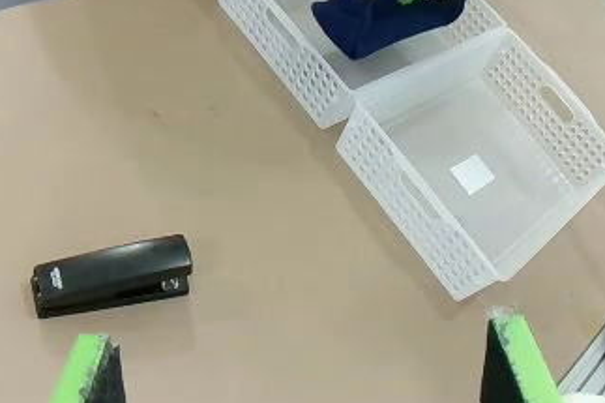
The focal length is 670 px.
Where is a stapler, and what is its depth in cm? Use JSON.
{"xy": [111, 272], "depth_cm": 46.5}
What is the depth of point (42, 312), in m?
0.459
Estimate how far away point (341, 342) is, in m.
0.547
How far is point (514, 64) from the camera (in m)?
0.776
